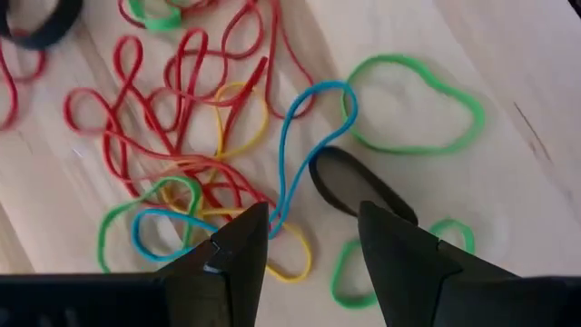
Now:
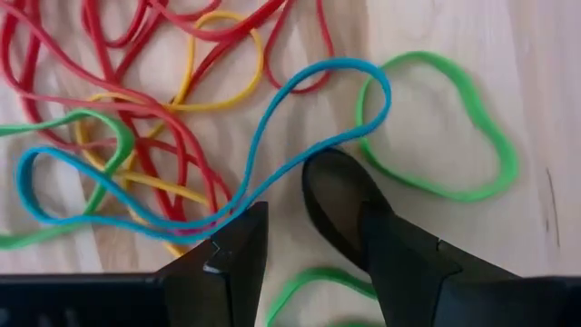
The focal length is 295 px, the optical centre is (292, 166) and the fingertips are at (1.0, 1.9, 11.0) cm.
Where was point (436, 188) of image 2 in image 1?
[424, 148]
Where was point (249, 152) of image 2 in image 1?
[278, 170]
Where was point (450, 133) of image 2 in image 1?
[421, 106]
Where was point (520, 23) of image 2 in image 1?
[445, 6]
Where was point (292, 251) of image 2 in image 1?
[332, 232]
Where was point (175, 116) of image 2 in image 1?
[222, 162]
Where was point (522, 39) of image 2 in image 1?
[451, 17]
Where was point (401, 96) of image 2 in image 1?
[372, 93]
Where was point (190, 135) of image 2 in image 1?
[235, 171]
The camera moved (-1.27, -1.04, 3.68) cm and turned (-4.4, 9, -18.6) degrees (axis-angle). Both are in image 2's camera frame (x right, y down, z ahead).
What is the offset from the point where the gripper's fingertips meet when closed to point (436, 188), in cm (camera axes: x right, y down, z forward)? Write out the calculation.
Match in image 1: (424, 148)
Lens distortion: small
Without the rotation = (424, 148) rotated by (4.4, -9, 18.6) degrees = (375, 161)
Disparity in x = 375 − 436 = -61 px
Pixels from centre = 375 − 292 = 83 px
Depth = (focal length × move right − pixels from centre × move ahead) / disparity = (295 × (-1.27) − 83 × 3.68) / (-61) = (-374.65 − 305.44) / (-61) = -680.09 / (-61) = 11.1 cm
Right of the camera = (x − centre x) × depth / focal length = (436 − 292) × 11.1 / 295 = 5.4 cm
Down from the camera = (y − centre y) × depth / focal length = (188 − 166) × 11.1 / 295 = 0.8 cm
Offset = (right, down, depth) − fingertips = (5.4, 0.8, 11.1) − (1.0, 1.9, 11.0) = (4.4, -1.1, 0.1) cm
Between the fingers? maybe
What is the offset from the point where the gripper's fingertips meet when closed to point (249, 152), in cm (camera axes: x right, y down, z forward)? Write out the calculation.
Match in image 1: (278, 170)
Lens distortion: small
Without the rotation = (278, 170) rotated by (4.4, -9, 18.6) degrees = (235, 135)
Disparity in y = 135 − 152 = -17 px
Pixels from centre = 135 − 166 = -31 px
Depth = (focal length × move down − pixels from centre × move ahead) / disparity = (295 × (-1.04) − (-31) × 3.68) / (-17) = (-306.8 − (-114.08)) / (-17) = -192.72 / (-17) = 11.3 cm
Right of the camera = (x − centre x) × depth / focal length = (249 − 292) × 11.3 / 295 = -1.6 cm
Down from the camera = (y − centre y) × depth / focal length = (152 − 166) × 11.3 / 295 = -0.5 cm
Offset = (right, down, depth) − fingertips = (-1.6, -0.5, 11.3) − (1.0, 1.9, 11.0) = (-2.6, -2.4, 0.3) cm
Between the fingers? no
